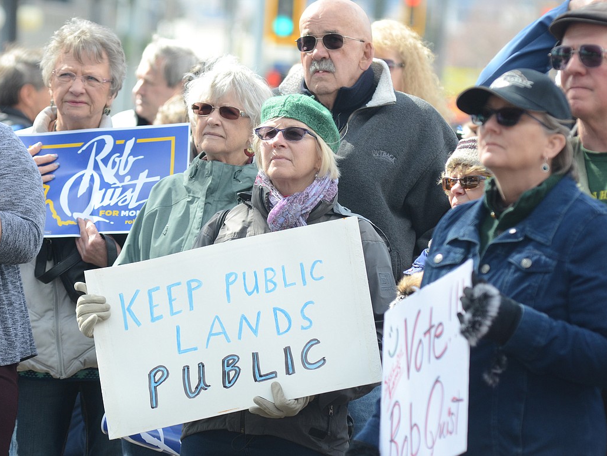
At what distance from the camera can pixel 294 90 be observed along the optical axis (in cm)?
911

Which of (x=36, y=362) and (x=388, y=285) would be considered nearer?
(x=388, y=285)

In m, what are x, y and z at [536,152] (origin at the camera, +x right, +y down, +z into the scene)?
(0.62, -0.20, 4.90)

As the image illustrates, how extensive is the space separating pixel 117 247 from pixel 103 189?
43 cm

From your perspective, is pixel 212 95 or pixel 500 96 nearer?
pixel 500 96

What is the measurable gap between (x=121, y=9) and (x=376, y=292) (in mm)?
47855

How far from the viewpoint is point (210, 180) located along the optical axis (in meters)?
7.61

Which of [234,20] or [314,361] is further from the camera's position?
[234,20]

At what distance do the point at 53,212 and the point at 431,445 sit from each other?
411 cm

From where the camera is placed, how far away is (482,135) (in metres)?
5.05

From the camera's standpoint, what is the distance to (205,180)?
301 inches

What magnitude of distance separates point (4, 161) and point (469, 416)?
2.50m

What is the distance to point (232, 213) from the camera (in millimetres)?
6950

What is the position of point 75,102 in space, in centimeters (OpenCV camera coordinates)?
(-112, -62, 898)

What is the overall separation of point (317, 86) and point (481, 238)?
11.6ft

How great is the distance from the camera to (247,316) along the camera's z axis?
6.40m

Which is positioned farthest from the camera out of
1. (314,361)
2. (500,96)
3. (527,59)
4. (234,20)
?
(234,20)

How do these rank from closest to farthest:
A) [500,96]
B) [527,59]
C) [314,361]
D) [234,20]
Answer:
[500,96]
[314,361]
[527,59]
[234,20]

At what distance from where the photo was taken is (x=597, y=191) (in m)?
5.70

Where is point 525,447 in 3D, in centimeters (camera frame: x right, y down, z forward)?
(58, 57, 477)

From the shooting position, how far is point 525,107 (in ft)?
15.8

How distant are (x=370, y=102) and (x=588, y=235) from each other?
13.2 ft

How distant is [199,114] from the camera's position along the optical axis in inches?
309
